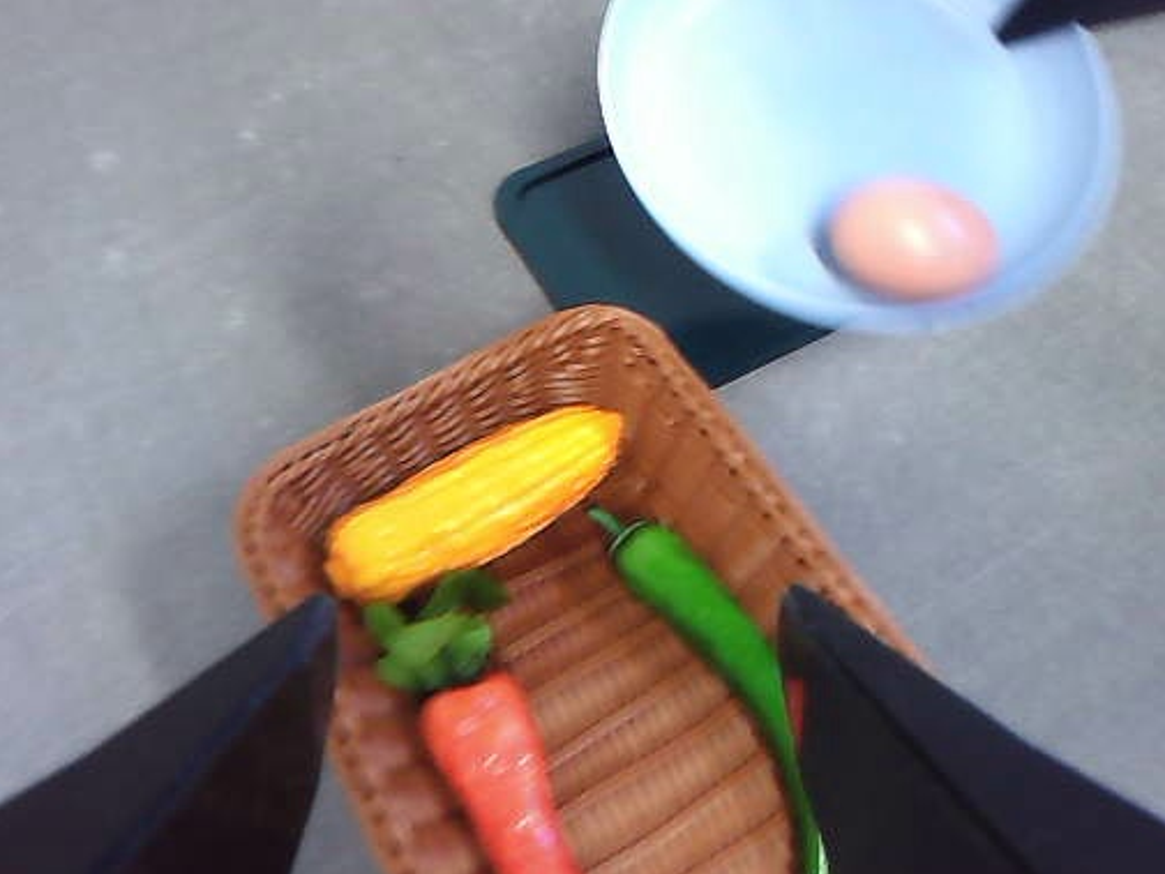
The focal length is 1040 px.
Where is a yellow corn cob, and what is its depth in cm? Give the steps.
Pixel: (494, 492)
Edges: (334, 581), (622, 426)
Apparent size = sqrt((622 - 334)^2 + (581 - 426)^2) = 327 px
Real size ≈ 13.8 cm
Distance from the camera = focal length * real size / apparent size = 1040 * 13.8 / 327 = 43.9 cm
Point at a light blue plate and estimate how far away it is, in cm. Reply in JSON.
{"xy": [803, 49], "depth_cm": 49.3}
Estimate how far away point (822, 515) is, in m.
0.486
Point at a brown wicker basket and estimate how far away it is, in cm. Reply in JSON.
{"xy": [670, 799], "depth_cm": 41.1}
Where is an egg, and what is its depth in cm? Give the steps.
Pixel: (905, 238)
Edges: (827, 237), (997, 237)
Apparent size = 997 - 827 = 170 px
Real size ≈ 7.1 cm
Distance from the camera = focal length * real size / apparent size = 1040 * 7.1 / 170 = 43.4 cm
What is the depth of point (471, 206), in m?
0.589
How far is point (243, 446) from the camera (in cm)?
51.6
